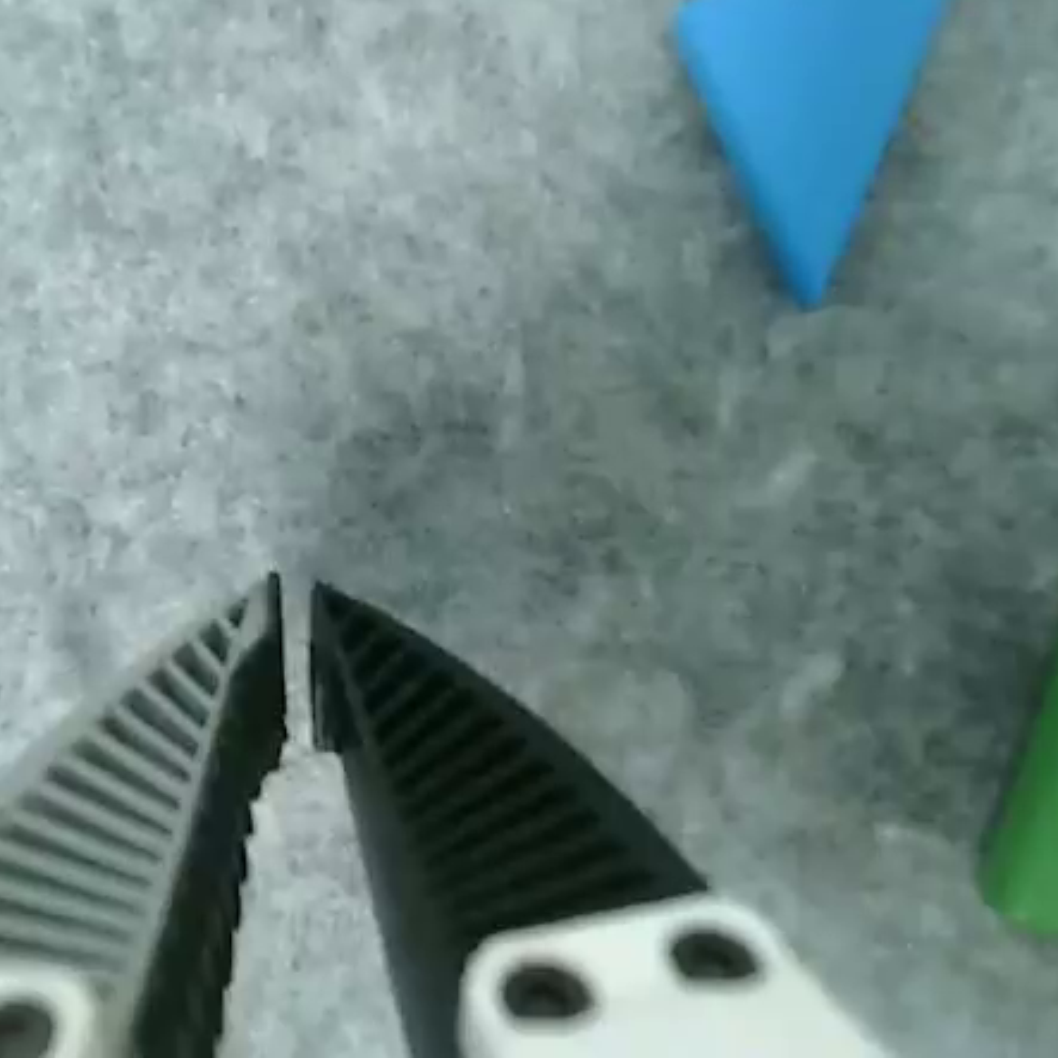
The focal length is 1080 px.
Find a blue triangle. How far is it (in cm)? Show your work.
Location: (825, 56)
Edge pixels: (679, 18), (901, 113)
Size in the image = sqrt((901 - 679)^2 + (113 - 18)^2) = 241 px
Physical size: about 2.4 cm
Depth = focal length * physical size / size in the image = 1080 * 2.4 / 241 = 10.8 cm
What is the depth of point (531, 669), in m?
0.13
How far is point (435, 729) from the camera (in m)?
0.10
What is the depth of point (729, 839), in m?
0.13
